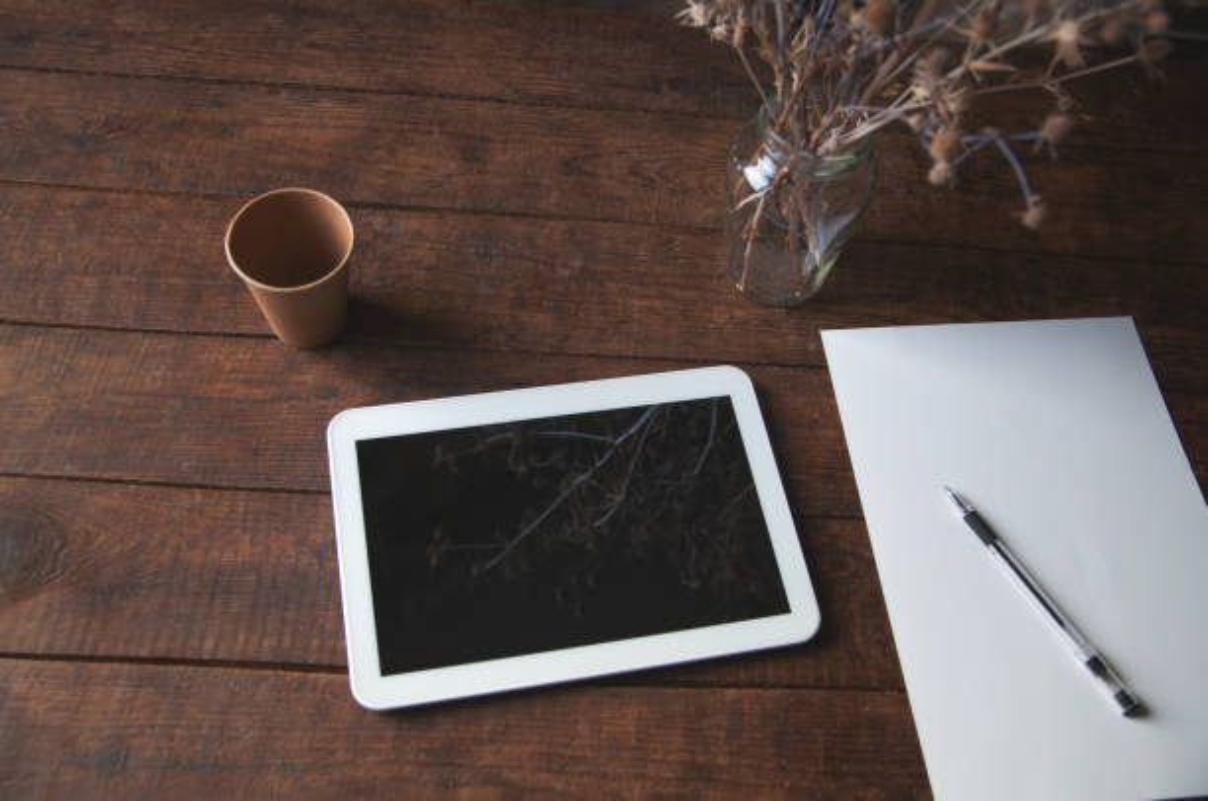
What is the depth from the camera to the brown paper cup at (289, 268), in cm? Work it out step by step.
Edges: (293, 188), (293, 349)
Actual span across the view ≈ 12.7 cm
Span in the image = 349 − 188 = 161 px
Focal length ≈ 970 px
Depth = focal length × actual span ÷ span in the image = 970 × 12.7 ÷ 161 = 76.5 cm
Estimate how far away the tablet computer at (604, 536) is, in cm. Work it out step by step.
Edges: (336, 570), (793, 515)
Actual span across the view ≈ 35.2 cm
Span in the image = √((793 − 336)² + (570 − 515)²) = 460 px
Depth = focal length × actual span ÷ span in the image = 970 × 35.2 ÷ 460 = 74.2 cm
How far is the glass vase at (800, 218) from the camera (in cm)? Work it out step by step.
Edges: (763, 109), (765, 304)
Actual span across the view ≈ 16.2 cm
Span in the image = √((765 − 763)² + (304 − 109)²) = 195 px
Depth = focal length × actual span ÷ span in the image = 970 × 16.2 ÷ 195 = 80.6 cm
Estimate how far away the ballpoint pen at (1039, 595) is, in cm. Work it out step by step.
Edges: (946, 488), (1139, 715)
Actual span across the view ≈ 22.5 cm
Span in the image = √((1139 − 946)² + (715 − 488)²) = 298 px
Depth = focal length × actual span ÷ span in the image = 970 × 22.5 ÷ 298 = 73.2 cm
